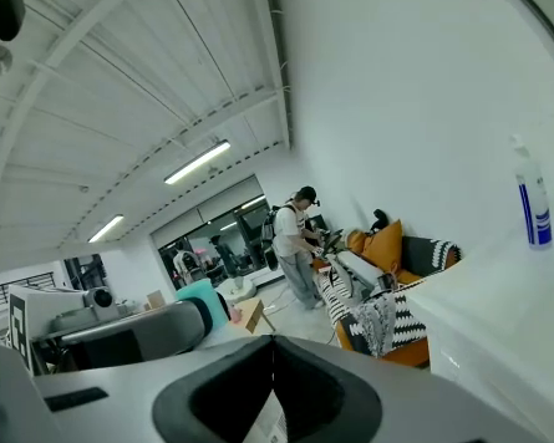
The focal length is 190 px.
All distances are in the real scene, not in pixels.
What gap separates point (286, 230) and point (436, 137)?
153.0 cm

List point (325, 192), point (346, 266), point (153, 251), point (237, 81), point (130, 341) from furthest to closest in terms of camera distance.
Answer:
point (153, 251), point (325, 192), point (237, 81), point (346, 266), point (130, 341)

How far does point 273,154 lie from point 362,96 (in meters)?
3.101

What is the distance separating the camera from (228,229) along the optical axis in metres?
4.147

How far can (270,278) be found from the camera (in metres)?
4.025

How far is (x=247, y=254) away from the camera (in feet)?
13.446

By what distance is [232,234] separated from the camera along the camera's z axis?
13.583ft

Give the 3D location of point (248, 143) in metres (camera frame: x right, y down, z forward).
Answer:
(-0.533, -1.469, 3.440)

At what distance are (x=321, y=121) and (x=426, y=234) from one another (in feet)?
4.718

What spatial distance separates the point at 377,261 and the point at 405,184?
1.683ft

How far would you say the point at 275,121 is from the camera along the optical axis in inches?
121.94

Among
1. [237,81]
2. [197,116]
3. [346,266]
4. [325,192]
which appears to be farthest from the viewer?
[325,192]

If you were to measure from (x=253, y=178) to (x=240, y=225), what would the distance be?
1.064 m

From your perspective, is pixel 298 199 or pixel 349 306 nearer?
pixel 349 306

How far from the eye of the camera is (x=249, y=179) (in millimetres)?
4045

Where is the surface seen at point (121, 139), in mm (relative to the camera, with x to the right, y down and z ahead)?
(-1839, -1028, 1815)

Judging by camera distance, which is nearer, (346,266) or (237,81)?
(346,266)

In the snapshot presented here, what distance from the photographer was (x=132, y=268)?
13.107 ft

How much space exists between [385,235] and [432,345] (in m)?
0.941

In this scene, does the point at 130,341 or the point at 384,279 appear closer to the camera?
the point at 130,341

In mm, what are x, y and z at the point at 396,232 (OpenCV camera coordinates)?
(769, 53, 1092)

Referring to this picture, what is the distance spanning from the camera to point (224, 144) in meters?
2.540

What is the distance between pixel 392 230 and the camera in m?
1.107
